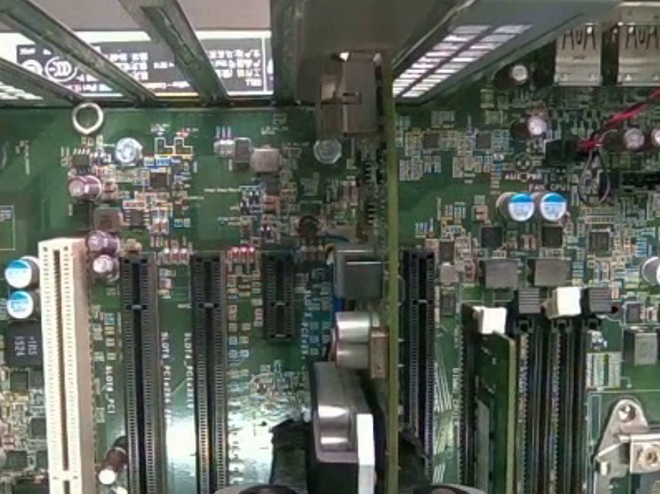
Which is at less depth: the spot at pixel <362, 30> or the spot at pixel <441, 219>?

The spot at pixel <362, 30>.

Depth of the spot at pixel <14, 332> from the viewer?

Roughly 184mm.

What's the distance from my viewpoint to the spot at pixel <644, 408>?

Roughly 205mm.

